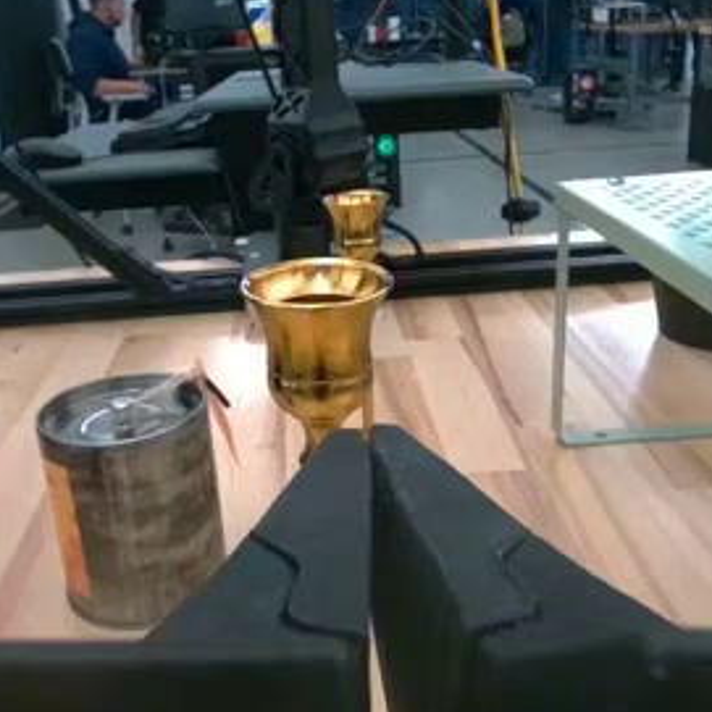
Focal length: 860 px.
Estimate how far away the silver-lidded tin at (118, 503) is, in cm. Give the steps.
Physical size: about 7.0 cm
Opposite edges: (52, 515), (215, 486)
Size in the image = sqrt((215 - 52)^2 + (515 - 486)^2) = 166 px
Distance = focal length * physical size / size in the image = 860 * 7.0 / 166 = 36.3 cm
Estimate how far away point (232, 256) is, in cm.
90.2
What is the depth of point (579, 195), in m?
0.421
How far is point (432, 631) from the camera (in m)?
0.073
